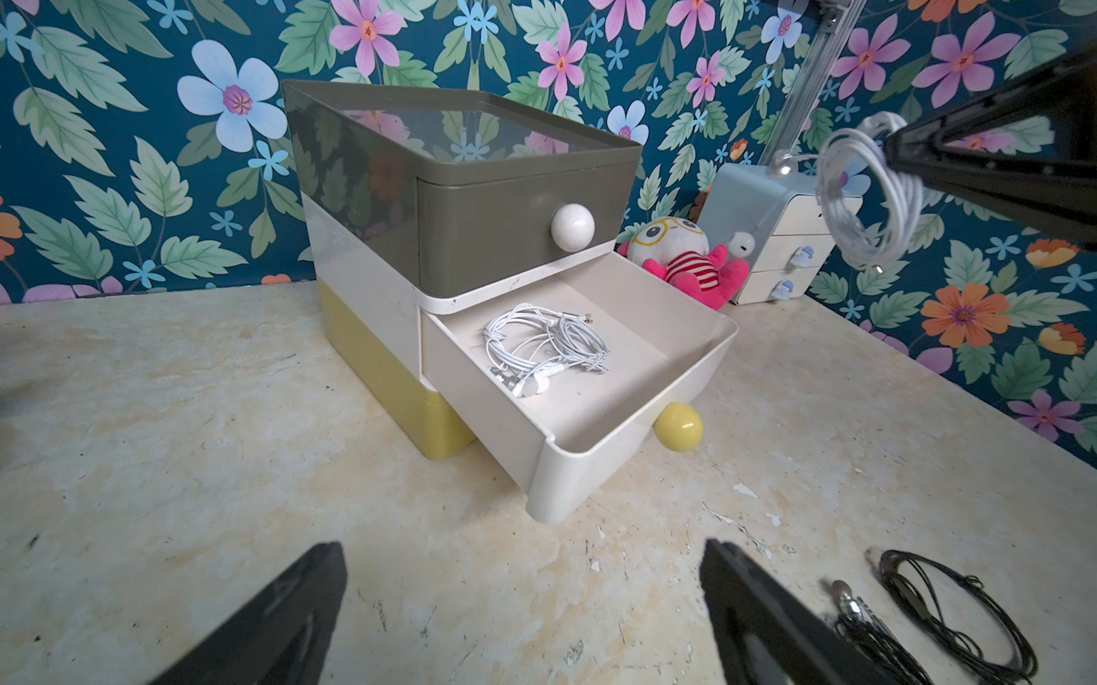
Q1. How broad is the white knob @ (x=573, y=222)?
A. 10.2 cm
B. 1.5 cm
C. 5.3 cm
D. 2.8 cm
A1. D.

Q2. What's the depth of the white knob @ (x=573, y=222) in this frame?
A. 14.2 cm
B. 8.3 cm
C. 24.2 cm
D. 41.3 cm
A2. C.

Q3. Depth of the drawer @ (x=779, y=248) from the viewer?
A. 87.7 cm
B. 55.2 cm
C. 139.3 cm
A3. B.

Q4. What is the depth value of the yellow knob @ (x=680, y=429)?
A. 22.6 cm
B. 46.5 cm
A4. A.

